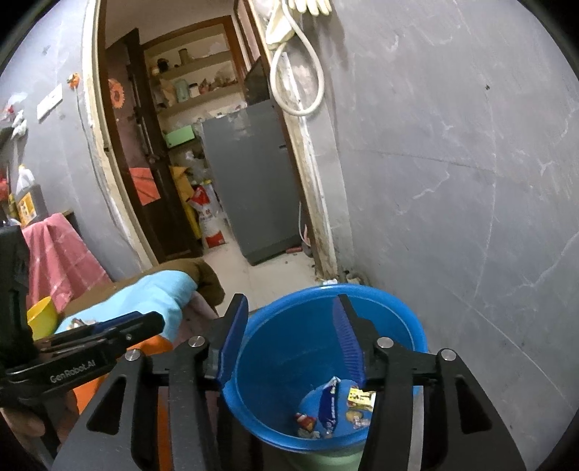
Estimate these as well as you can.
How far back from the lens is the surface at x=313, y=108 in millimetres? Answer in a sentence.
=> The surface at x=313, y=108 sits about 614 millimetres away.
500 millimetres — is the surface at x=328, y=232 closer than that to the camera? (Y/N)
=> N
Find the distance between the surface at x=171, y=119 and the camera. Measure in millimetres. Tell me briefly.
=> 1592 millimetres, roughly.
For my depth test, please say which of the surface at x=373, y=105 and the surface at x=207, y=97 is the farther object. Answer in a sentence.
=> The farther one is the surface at x=207, y=97.
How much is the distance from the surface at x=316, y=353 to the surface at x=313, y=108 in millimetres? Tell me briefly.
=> Somewhere around 684 millimetres.
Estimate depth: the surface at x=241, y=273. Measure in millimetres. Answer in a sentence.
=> That's 1294 millimetres.
